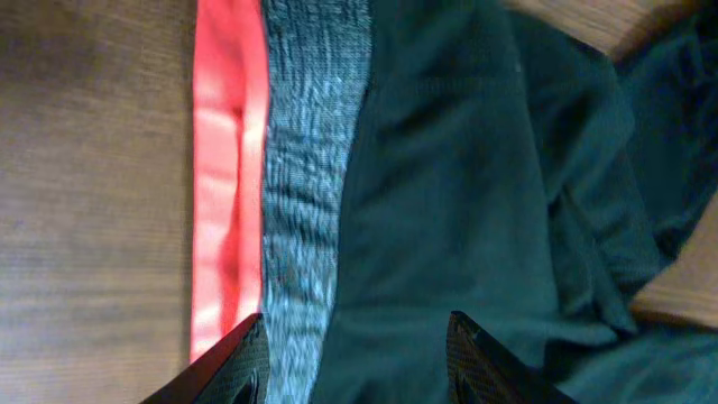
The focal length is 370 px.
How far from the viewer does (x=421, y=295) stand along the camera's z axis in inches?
7.62

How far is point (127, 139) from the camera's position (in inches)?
5.43

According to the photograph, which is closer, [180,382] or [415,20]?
[180,382]

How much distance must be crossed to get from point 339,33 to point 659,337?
346 millimetres

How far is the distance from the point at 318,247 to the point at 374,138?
0.057m

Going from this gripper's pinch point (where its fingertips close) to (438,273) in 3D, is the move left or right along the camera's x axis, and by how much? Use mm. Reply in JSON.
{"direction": "right", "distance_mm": 42}

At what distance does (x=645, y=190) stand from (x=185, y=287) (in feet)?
0.975

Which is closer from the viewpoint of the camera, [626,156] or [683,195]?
[626,156]

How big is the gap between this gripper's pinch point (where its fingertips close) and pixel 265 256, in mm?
74

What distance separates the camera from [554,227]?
23.3 cm

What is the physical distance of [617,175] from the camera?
0.780 feet

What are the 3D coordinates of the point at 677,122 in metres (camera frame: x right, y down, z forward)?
(0.223, -0.057, 0.254)

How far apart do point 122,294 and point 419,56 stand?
16.4cm

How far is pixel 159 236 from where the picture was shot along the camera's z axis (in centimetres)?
14.9

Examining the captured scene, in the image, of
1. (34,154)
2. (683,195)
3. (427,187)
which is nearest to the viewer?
(34,154)

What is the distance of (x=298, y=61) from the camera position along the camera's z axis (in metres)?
0.142

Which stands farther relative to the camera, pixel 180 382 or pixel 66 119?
pixel 66 119

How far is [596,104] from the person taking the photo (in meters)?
0.214

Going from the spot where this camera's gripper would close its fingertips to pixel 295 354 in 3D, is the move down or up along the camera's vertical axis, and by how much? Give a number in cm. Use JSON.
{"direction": "down", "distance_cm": 3.7}

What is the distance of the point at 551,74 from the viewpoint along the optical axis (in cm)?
20.4

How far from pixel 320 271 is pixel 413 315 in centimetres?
6.2

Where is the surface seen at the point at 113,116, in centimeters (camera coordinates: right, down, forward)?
(-9.2, -3.3, 13.5)

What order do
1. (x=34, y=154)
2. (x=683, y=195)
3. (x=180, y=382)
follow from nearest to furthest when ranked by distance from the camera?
(x=180, y=382)
(x=34, y=154)
(x=683, y=195)

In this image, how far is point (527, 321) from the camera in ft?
0.742

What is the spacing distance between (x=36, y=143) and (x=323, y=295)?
12.4 cm

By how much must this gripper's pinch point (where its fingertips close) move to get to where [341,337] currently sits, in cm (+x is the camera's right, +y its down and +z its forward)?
(-0.9, 3.4, 8.8)

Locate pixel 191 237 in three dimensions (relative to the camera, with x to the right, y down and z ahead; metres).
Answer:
(-0.072, 0.015, 0.154)
